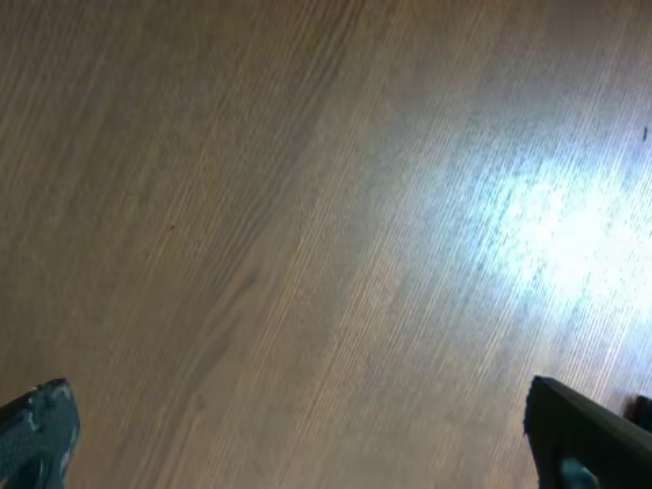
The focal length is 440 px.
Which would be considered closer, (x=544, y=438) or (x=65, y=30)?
(x=544, y=438)

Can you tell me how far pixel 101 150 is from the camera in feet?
0.923

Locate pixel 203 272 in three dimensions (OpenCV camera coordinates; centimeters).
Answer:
(-8.5, 1.9, 29.6)

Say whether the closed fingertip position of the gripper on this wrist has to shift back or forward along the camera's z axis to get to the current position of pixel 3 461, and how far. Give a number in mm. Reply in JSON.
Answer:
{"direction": "back", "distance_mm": 26}

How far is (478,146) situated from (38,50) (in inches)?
12.29

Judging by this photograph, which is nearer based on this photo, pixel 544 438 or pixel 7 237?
pixel 544 438

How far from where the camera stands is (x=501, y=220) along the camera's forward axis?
340 millimetres

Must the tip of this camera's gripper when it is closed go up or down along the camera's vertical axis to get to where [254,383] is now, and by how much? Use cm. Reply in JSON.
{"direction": "down", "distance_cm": 6.3}

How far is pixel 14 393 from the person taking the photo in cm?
27.4

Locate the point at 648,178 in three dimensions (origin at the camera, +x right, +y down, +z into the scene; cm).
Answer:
(25.1, -5.2, 36.4)

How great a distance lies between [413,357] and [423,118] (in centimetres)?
17.4

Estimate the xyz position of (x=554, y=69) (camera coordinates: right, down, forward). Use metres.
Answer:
(0.172, -0.132, 0.346)

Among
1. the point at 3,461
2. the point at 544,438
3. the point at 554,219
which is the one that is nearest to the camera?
the point at 3,461

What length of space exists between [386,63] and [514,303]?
0.201 metres

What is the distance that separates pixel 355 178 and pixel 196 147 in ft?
0.370

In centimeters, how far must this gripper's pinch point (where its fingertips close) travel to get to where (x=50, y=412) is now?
4.7

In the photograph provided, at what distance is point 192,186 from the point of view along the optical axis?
0.294 m

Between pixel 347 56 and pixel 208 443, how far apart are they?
0.947 feet

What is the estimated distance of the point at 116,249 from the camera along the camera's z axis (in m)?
0.285

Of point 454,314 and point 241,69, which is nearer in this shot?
point 241,69

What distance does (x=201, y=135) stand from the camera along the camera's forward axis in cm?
29.4

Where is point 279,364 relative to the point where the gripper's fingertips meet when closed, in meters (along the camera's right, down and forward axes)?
(-0.025, 0.050, 0.214)

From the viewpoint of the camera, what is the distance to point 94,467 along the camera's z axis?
28.5cm

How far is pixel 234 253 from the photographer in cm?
30.0

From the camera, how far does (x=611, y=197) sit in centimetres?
35.8

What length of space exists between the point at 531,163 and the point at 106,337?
0.331 m

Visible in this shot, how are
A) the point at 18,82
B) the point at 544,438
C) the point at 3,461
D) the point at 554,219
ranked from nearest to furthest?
1. the point at 3,461
2. the point at 544,438
3. the point at 18,82
4. the point at 554,219
